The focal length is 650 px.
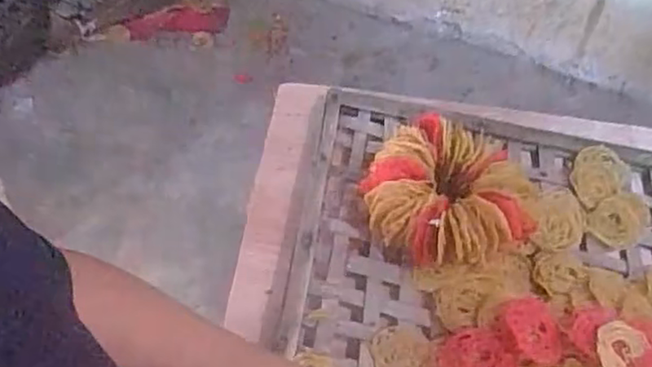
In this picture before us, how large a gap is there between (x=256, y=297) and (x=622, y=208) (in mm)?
428

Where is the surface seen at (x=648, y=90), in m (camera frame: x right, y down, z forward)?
(0.844, -0.244, 1.697)

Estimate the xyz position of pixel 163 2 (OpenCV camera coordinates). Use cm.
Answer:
(-46.5, -51.6, 185.4)

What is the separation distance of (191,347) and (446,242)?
342mm

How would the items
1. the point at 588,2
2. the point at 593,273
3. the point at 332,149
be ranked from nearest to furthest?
1. the point at 593,273
2. the point at 332,149
3. the point at 588,2

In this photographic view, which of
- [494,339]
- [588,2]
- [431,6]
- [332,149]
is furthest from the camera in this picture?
[431,6]

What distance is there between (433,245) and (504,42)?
1267 mm

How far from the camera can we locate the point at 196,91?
1.768 m

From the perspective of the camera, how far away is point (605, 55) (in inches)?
66.44

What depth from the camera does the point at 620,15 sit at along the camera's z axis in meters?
1.597

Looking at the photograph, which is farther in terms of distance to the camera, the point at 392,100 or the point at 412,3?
the point at 412,3

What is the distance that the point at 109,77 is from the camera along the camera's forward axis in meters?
1.735

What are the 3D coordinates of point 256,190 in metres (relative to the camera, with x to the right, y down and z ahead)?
(-0.082, 0.008, 0.761)

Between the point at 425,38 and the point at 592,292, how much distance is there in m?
1.314

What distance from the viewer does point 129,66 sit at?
69.48 inches

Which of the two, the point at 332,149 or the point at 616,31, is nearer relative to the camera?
the point at 332,149

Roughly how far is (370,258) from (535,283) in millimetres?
179

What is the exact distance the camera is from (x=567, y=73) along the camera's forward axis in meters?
1.761

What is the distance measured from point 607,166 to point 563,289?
18.2 cm

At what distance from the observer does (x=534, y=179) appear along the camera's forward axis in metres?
0.778

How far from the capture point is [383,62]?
1.930 m

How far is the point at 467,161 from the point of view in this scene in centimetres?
72.9

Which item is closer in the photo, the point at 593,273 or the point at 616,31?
the point at 593,273
